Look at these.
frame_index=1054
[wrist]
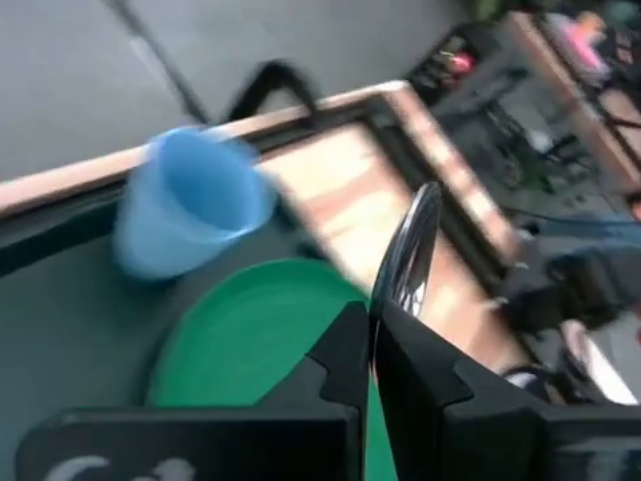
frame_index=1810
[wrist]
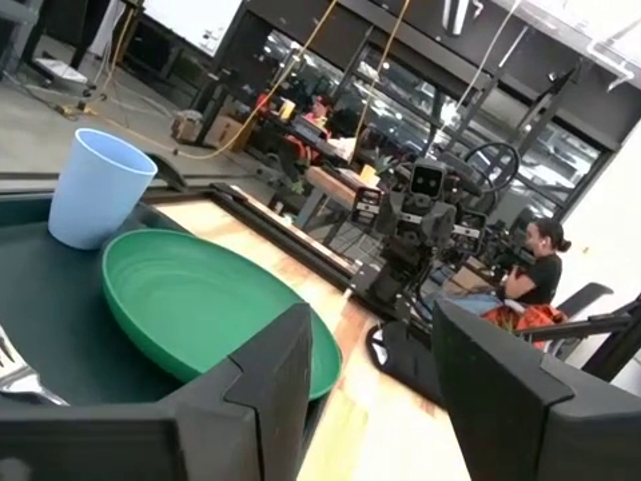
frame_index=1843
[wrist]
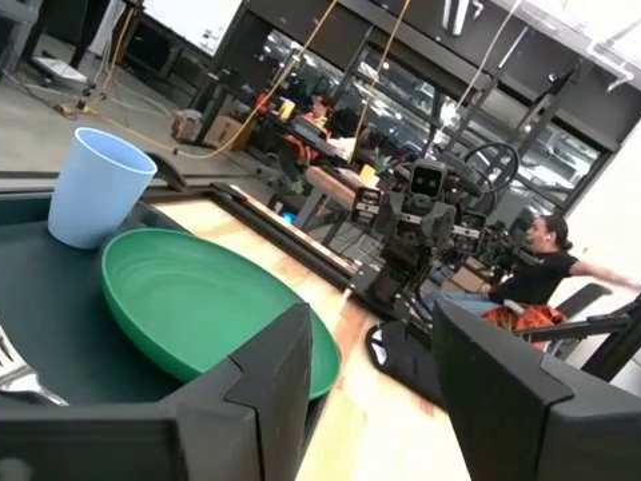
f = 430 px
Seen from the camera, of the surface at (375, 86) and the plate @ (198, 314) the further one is the surface at (375, 86).
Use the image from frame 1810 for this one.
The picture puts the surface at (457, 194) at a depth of 0.604 meters.
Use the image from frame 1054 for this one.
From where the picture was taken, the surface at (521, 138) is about 2.831 meters away.
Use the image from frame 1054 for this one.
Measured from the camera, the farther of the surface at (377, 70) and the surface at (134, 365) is the surface at (377, 70).
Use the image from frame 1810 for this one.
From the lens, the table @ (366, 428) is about 0.432 meters away.
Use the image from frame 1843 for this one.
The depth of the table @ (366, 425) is 0.436 meters.
